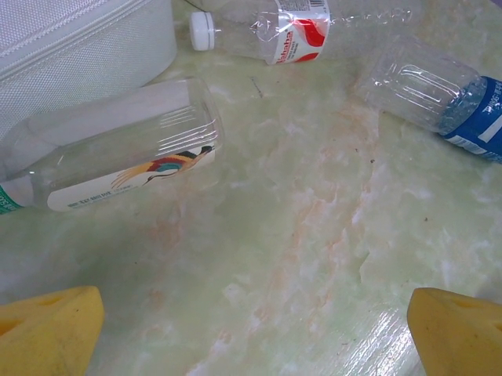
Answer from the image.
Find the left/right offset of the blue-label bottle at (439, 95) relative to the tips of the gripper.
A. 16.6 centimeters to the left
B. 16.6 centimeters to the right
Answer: B
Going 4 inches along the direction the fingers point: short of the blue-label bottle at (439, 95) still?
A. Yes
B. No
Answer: A
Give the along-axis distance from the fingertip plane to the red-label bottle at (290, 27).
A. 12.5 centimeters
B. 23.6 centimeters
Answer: B
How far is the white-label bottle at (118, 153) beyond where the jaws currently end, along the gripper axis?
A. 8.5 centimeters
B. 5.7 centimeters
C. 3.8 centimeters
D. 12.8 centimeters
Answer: D
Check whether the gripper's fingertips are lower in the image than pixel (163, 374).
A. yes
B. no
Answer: B
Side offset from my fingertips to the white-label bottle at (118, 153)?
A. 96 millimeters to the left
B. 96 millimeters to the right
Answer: A
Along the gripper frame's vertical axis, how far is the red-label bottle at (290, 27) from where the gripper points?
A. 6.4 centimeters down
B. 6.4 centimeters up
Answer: B
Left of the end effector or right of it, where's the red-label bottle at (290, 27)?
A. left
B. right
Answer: B
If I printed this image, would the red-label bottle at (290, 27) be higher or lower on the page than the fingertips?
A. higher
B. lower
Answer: A
